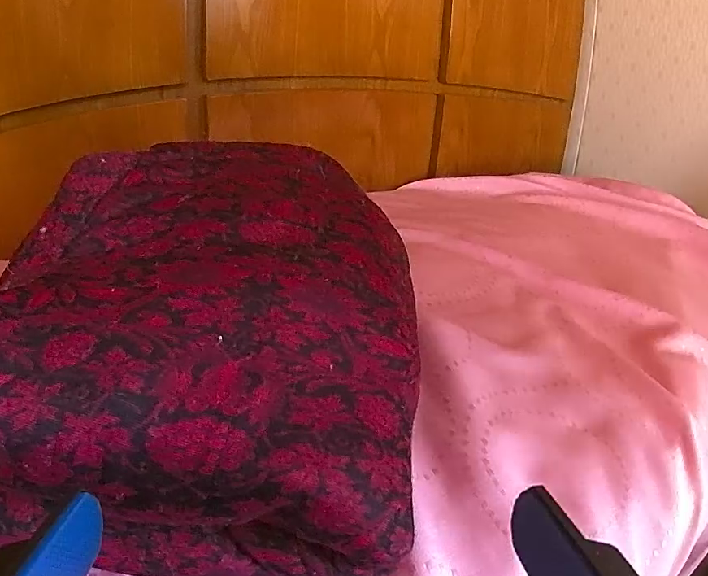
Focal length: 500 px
<question>Who's farther from the camera here, the spot at [697, 254] or the spot at [158, 465]? Tell me briefly.</question>
<answer>The spot at [697, 254] sits farther back.</answer>
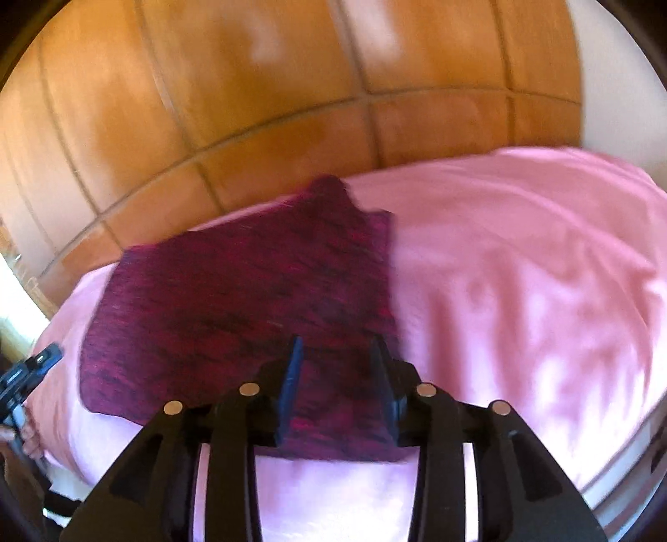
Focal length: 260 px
<question>Who's farther from the camera here, the spot at [505, 199] or the spot at [241, 159]? Tell me briefly.</question>
<answer>The spot at [241, 159] sits farther back.</answer>
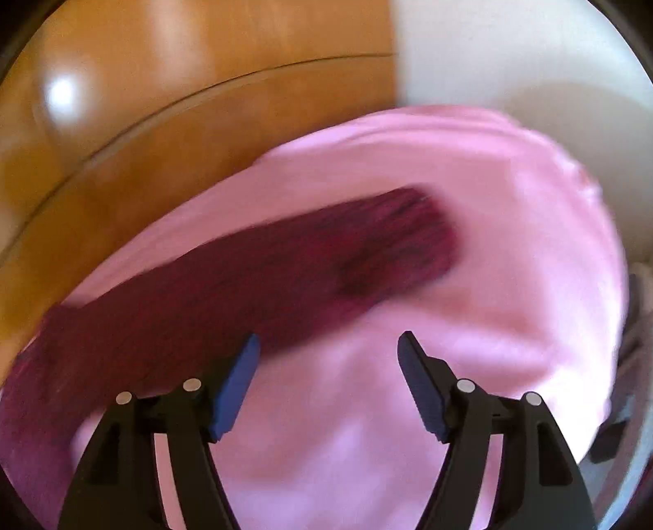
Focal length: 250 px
<question>Who's farther from the camera here, the spot at [309, 448] or the spot at [166, 360]? Tell me briefly.</question>
<answer>The spot at [166, 360] sits farther back.</answer>
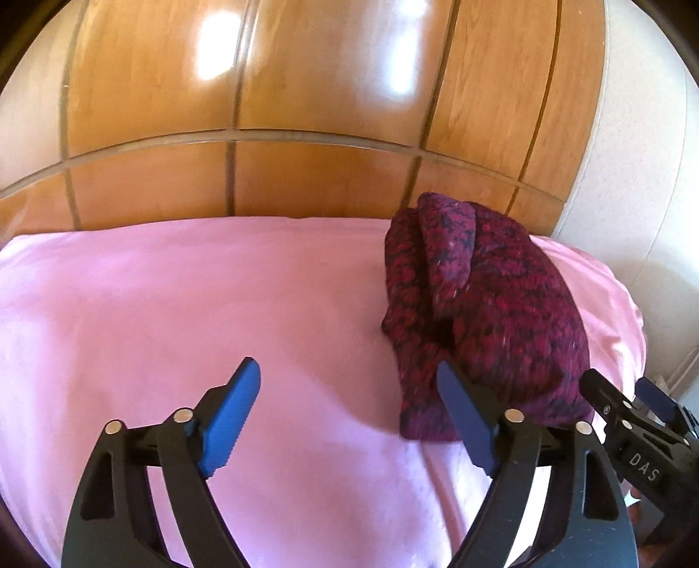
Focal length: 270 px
<question>Who's farther from the camera here, the spot at [503, 474] or the spot at [306, 133]? Tell me briefly.</question>
<answer>The spot at [306, 133] sits farther back.</answer>
